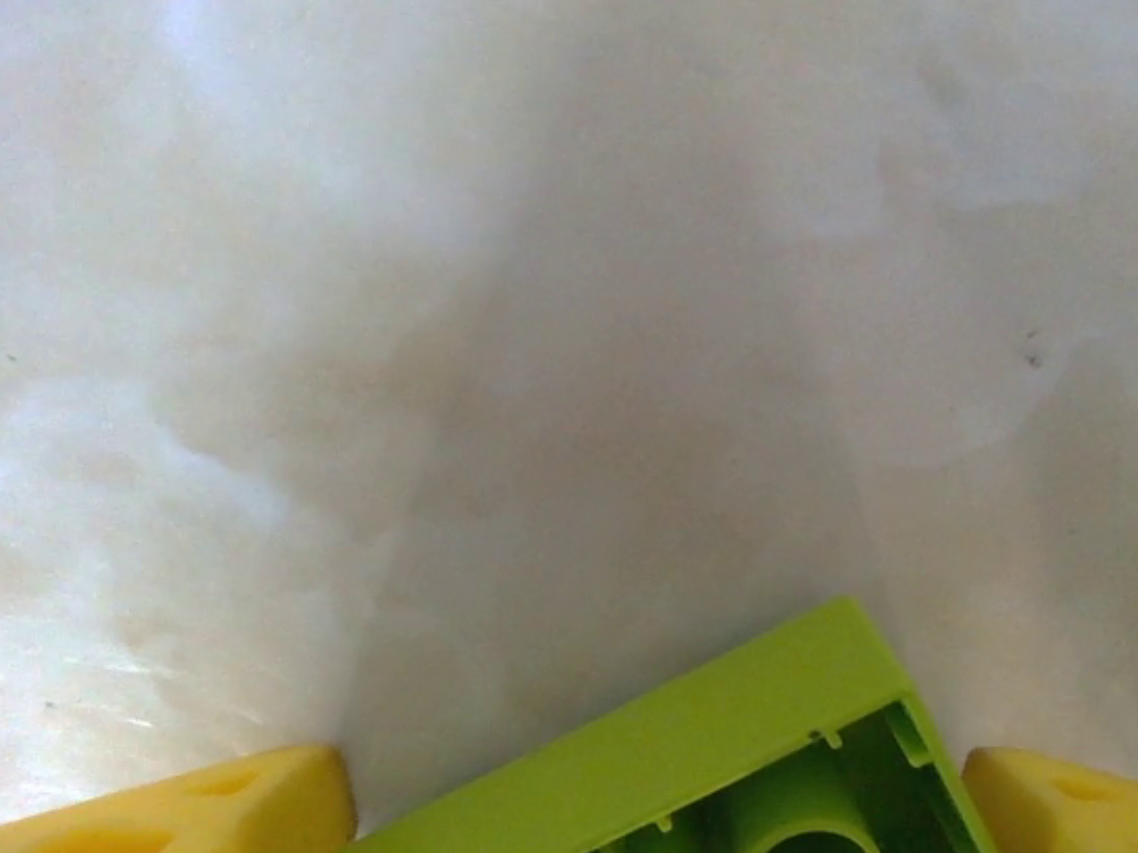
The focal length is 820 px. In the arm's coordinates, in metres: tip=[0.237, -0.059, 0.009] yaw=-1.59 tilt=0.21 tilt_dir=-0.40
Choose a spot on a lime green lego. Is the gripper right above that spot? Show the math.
Lime green lego: at (768, 818)
Going straight down, the gripper lands at: (651, 786)
Error right in the picture: about 0.009 m
Error up in the picture: about 0.011 m (as if seen from straight overhead; perspective puts the point's pixel below the landing spot)
Picture right, in the arm's axes = (cos(yaw), sin(yaw)) = (cos(-1.59), sin(-1.59)) = (-0.019, -1.000)
Picture up, in the arm's axes = (-sin(yaw), cos(yaw)) = (1.000, -0.019)
Move = error right * picture right + error up * picture up = 0.009 * (-0.019, -1.000) + 0.011 * (1.000, -0.019) = (0.011, -0.009) m
Goal = tip + move = (0.237, -0.059) + (0.011, -0.009) = (0.248, -0.068) m
Distance to move = sqrt(0.011^2 + (-0.009)^2) = 0.014 m
Lined up (within 0.02 m)? 0.014 < 0.02, so yes
